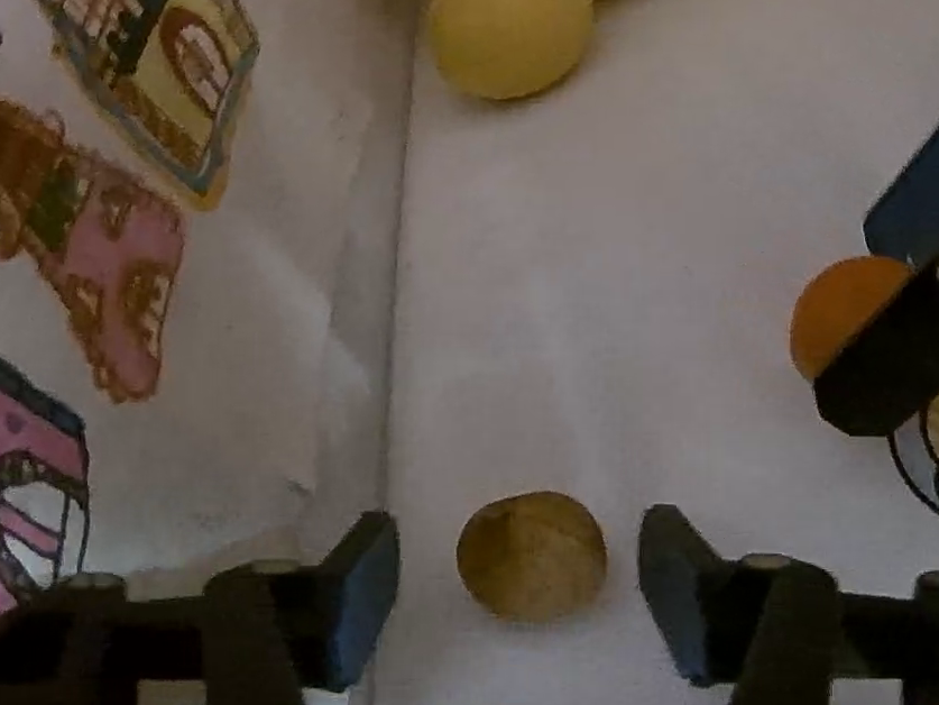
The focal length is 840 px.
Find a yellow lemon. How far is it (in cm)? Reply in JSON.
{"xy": [511, 19], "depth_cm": 27.9}
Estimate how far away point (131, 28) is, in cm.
16.2
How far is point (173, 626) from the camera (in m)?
0.089
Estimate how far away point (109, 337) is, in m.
0.126
